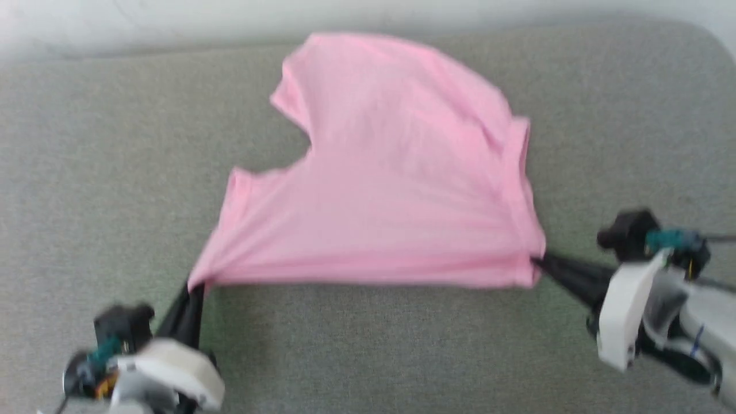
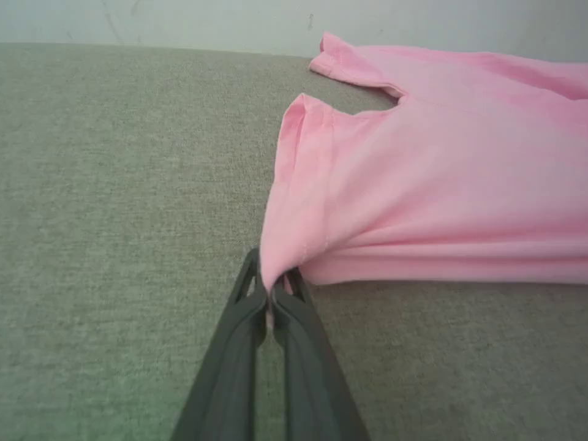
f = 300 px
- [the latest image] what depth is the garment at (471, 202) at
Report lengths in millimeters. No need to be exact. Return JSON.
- {"estimate_mm": 144}
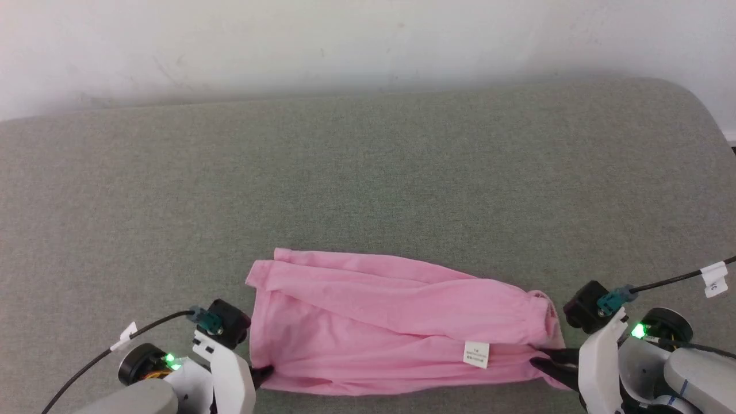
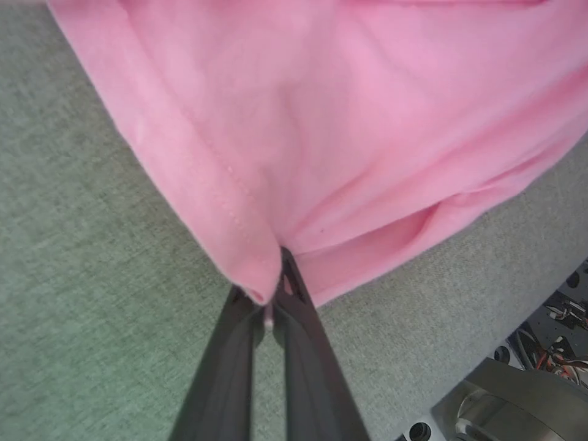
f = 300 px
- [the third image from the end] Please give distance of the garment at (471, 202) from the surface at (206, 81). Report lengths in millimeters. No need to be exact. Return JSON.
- {"estimate_mm": 209}
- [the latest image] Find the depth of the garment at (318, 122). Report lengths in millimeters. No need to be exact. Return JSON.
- {"estimate_mm": 103}
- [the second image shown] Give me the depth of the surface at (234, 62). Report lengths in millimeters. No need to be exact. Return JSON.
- {"estimate_mm": 269}
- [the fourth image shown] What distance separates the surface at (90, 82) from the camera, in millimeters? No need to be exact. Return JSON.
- {"estimate_mm": 88}
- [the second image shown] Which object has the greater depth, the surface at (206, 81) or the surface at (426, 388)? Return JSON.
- {"estimate": "surface at (206, 81)"}
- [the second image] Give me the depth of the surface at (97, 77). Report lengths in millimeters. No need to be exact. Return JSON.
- {"estimate_mm": 219}
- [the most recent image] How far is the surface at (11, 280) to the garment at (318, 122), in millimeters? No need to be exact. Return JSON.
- {"estimate_mm": 110}
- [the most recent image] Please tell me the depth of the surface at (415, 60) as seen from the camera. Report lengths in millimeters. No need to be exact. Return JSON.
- {"estimate_mm": 108}
